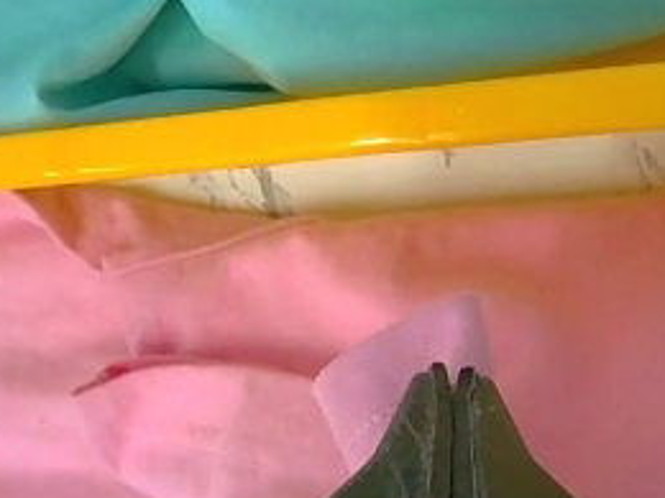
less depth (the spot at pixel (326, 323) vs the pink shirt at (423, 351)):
pink shirt at (423, 351)
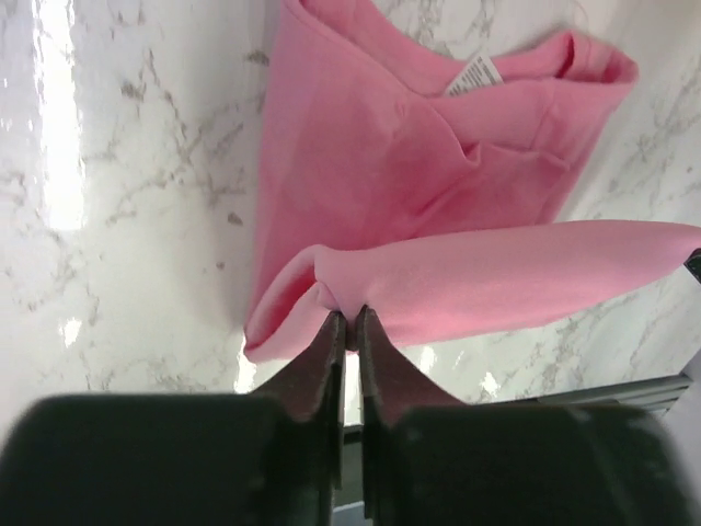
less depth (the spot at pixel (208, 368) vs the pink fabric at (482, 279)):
pink fabric at (482, 279)
